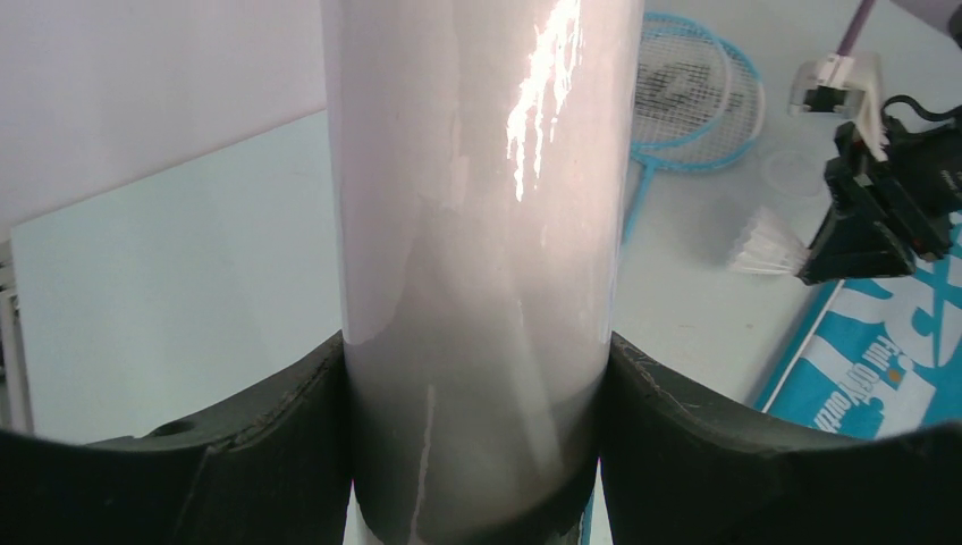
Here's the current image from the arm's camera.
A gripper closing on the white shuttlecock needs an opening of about 60 mm.
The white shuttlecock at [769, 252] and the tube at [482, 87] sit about 449 mm from each other.
